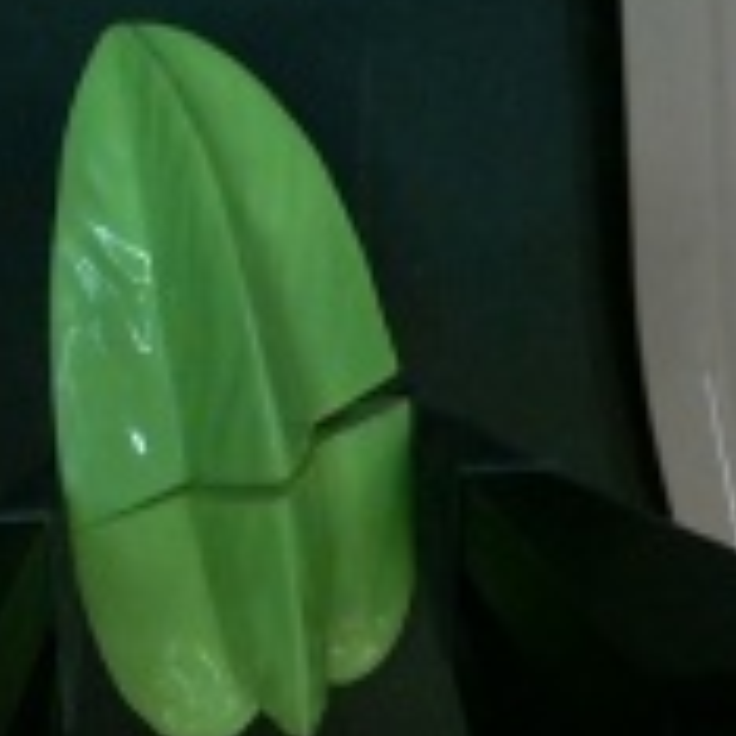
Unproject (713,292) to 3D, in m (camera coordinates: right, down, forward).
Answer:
(0.056, -0.010, 0.171)

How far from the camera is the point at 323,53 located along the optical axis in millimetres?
160

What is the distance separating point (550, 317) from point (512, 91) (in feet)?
0.095

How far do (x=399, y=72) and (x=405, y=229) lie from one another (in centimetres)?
1.9

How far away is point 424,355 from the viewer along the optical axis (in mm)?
171

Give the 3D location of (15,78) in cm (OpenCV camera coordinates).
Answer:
(-5.9, -3.7, 15.8)

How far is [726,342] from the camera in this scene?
0.173 metres

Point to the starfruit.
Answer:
[217, 355]

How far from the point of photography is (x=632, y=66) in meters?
0.160

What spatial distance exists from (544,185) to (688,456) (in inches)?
1.68

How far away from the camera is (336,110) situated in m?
0.162

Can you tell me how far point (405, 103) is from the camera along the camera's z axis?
16.2 centimetres

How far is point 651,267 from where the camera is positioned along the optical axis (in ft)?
0.550

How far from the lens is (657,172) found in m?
0.164
